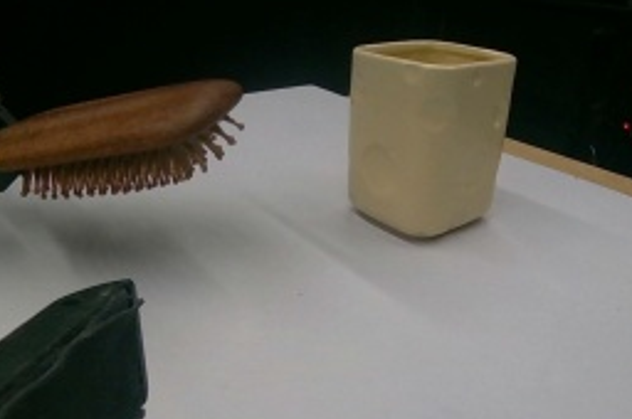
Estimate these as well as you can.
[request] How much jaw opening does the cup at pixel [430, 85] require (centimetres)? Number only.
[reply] 9.8
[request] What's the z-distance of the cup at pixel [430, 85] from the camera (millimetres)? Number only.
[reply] 295
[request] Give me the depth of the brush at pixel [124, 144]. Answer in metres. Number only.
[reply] 0.271
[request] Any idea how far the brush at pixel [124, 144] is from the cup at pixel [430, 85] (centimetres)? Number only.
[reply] 16.5
